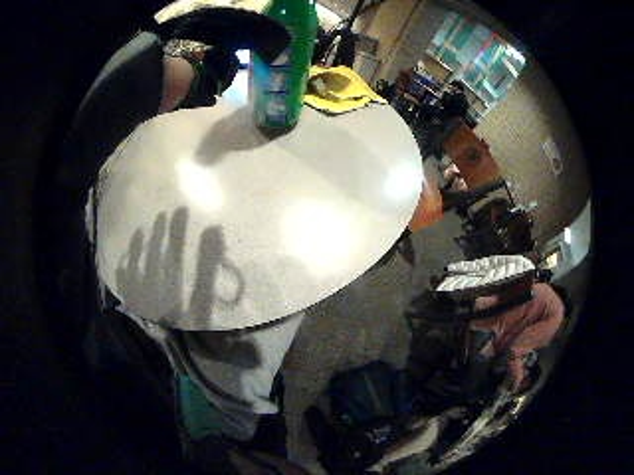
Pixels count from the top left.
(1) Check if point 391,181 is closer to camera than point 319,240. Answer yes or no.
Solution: No.
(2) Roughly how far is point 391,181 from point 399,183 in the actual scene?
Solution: 0.5 inches.
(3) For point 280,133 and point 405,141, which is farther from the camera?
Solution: Point 405,141.
